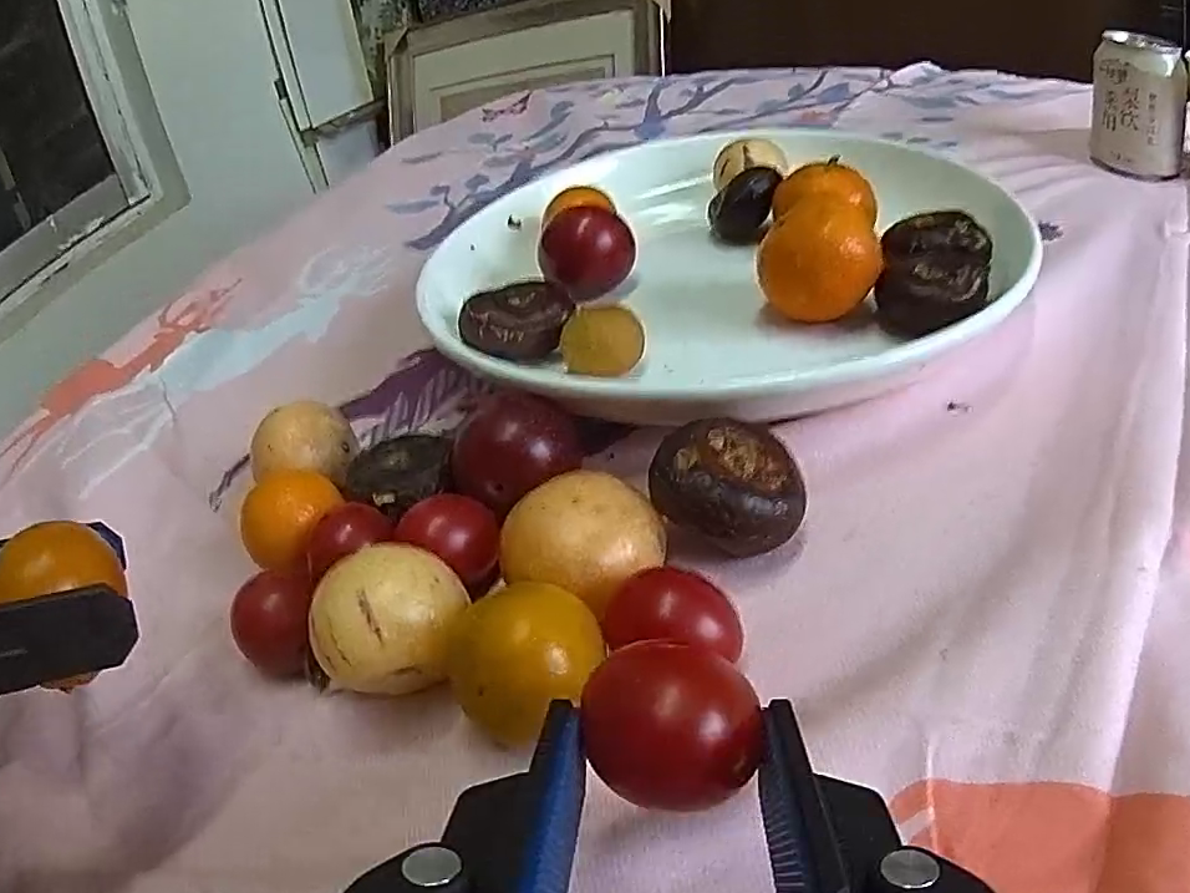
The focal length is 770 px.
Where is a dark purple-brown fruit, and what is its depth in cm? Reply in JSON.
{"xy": [727, 482], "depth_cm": 19.6}
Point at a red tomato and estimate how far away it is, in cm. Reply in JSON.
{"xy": [671, 724], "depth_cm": 11.4}
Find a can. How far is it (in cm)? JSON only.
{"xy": [1135, 71], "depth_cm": 34.1}
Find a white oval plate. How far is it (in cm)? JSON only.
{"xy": [720, 353], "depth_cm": 27.5}
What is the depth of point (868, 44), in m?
1.04
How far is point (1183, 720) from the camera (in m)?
0.15
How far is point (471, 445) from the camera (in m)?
0.22
